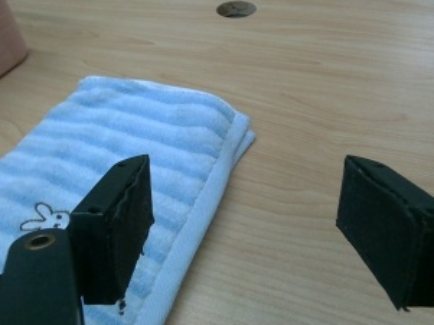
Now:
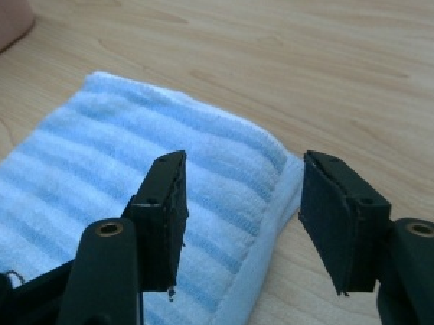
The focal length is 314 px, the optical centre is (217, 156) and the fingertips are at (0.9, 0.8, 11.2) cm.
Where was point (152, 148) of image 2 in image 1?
[137, 118]
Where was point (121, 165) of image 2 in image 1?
[115, 131]
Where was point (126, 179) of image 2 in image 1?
[120, 138]
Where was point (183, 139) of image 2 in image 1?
[159, 110]
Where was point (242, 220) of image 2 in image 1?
[207, 148]
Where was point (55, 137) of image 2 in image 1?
[61, 122]
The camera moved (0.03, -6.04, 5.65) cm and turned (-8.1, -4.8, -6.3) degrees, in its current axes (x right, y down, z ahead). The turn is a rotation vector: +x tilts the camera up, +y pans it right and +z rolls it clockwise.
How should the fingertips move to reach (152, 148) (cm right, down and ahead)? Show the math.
In image 1: (137, 118)
Lens distortion: small
With the camera's turn undone = (137, 118) rotated by (8.1, 4.8, 6.3) degrees = (170, 66)
Disparity in y = 66 - 148 = -82 px
Pixels from centre = 66 - 156 = -90 px
Depth = (focal length × move down - pixels from centre × move ahead) / disparity = (314 × (-6.04) - (-90) × 5.65) / (-82) = (-1896.56 - (-508.5)) / (-82) = -1388.06 / (-82) = 16.9 cm
Right of the camera = (x - centre x) × depth / focal length = (152 - 217) × 16.9 / 314 = -3.5 cm
Down from the camera = (y - centre y) × depth / focal length = (148 - 156) × 16.9 / 314 = -0.4 cm
Offset = (right, down, depth) - fingertips = (-3.5, -0.4, 16.9) - (0.9, 0.8, 11.2) = (-4.4, -1.2, 5.7) cm
Between the fingers? no
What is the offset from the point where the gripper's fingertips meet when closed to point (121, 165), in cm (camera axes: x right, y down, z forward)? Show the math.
In image 1: (115, 131)
Lens distortion: small
With the camera's turn undone = (115, 131) rotated by (8.1, 4.8, 6.3) degrees = (147, 77)
Disparity in y = 77 - 165 = -88 px
Pixels from centre = 77 - 156 = -79 px
Depth = (focal length × move down - pixels from centre × move ahead) / disparity = (314 × (-6.04) - (-79) × 5.65) / (-88) = (-1896.56 - (-446.35)) / (-88) = -1450.21 / (-88) = 16.5 cm
Right of the camera = (x - centre x) × depth / focal length = (121 - 217) × 16.5 / 314 = -5.0 cm
Down from the camera = (y - centre y) × depth / focal length = (165 - 156) × 16.5 / 314 = 0.5 cm
Offset = (right, down, depth) - fingertips = (-5.0, 0.5, 16.5) - (0.9, 0.8, 11.2) = (-5.9, -0.3, 5.3) cm
Between the fingers? no
